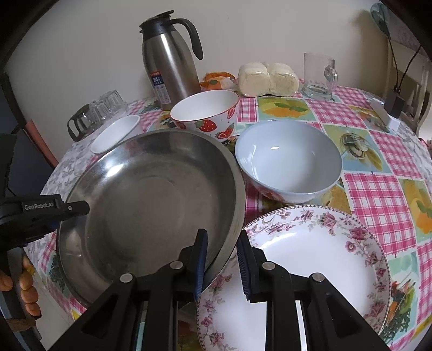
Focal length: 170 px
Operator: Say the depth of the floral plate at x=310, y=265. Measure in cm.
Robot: 12.6 cm
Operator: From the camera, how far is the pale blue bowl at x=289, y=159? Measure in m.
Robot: 0.191 m
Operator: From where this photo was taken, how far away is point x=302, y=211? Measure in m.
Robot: 0.140 m
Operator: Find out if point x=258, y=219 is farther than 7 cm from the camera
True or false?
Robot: True
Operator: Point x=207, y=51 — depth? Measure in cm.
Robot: 39.8 cm
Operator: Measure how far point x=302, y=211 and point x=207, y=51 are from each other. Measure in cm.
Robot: 55.1 cm
